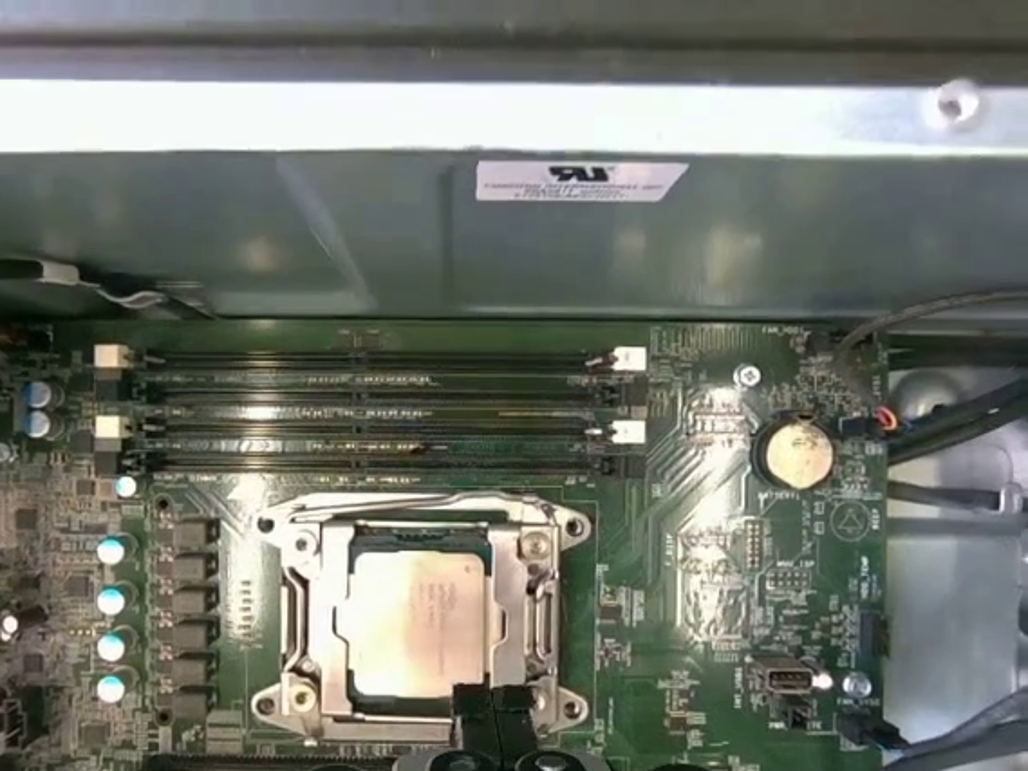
Give your best guess for how wide the coin battery at [797, 452] is. A rough figure will do. Reply in plain English. Answer: Somewhere near 24mm.
How far from the cover at [542, 614] is the coin battery at [797, 452]? A rough figure will do. Reply in plain English. Answer: I'd say 90mm.
